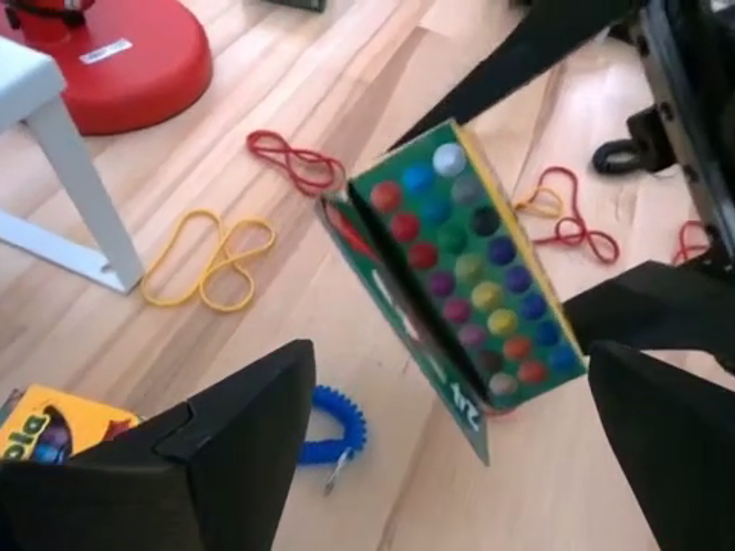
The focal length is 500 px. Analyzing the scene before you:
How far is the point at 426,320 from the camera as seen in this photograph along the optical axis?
122 mm

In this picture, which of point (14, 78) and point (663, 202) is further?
point (663, 202)

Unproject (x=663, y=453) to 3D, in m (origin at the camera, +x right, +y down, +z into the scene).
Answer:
(0.049, 0.029, 0.077)

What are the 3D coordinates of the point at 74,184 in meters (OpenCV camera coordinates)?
(-0.117, -0.036, 0.209)

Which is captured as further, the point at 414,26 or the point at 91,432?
the point at 414,26

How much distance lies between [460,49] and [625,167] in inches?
7.29

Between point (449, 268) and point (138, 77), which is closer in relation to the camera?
point (449, 268)

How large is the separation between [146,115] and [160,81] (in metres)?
0.024

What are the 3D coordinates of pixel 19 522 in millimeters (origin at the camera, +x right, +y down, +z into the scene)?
(-26, 18, 39)

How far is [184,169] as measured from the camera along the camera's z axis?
0.335 metres

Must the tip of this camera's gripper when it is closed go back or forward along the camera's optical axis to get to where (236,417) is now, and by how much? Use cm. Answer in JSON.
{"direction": "back", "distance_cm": 3.5}

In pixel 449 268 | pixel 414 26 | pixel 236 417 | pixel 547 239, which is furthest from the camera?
pixel 414 26

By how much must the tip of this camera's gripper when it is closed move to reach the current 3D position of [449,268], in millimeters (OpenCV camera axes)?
(-1, -22, 7)

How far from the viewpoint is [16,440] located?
20.9 centimetres

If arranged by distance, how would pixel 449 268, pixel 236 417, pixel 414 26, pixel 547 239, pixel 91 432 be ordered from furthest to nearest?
pixel 414 26, pixel 547 239, pixel 91 432, pixel 449 268, pixel 236 417

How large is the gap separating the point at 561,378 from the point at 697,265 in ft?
0.251

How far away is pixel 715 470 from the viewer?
6.5 centimetres

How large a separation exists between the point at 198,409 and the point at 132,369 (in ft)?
0.678

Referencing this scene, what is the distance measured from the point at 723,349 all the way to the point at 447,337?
8.1cm

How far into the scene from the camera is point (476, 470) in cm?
24.5

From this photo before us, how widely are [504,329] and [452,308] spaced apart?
1.4 cm

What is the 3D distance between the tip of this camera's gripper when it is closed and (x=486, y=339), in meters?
0.016

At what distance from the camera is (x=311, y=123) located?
37.3cm

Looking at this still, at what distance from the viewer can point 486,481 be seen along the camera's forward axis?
24.3 cm

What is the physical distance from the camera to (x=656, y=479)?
0.079 meters

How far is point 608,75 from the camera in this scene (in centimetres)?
45.8

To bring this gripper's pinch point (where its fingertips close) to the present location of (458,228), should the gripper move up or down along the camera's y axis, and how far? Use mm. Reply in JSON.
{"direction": "up", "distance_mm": 31}
